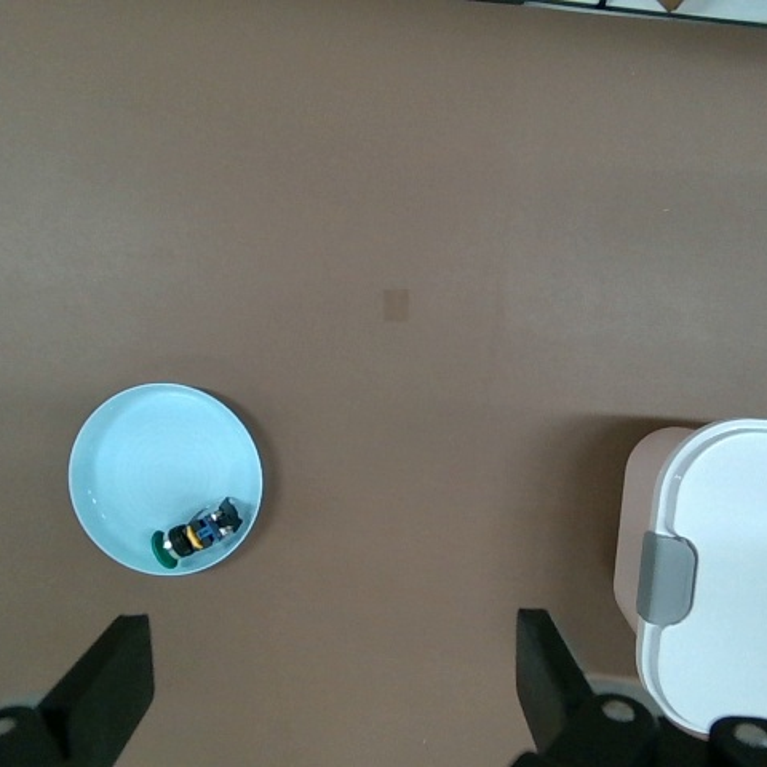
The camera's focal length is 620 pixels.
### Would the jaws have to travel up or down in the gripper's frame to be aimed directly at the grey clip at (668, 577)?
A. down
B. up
A.

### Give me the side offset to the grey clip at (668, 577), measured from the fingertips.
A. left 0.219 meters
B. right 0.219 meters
B.

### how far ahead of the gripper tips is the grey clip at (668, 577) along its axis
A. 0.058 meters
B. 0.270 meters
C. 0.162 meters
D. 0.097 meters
B.

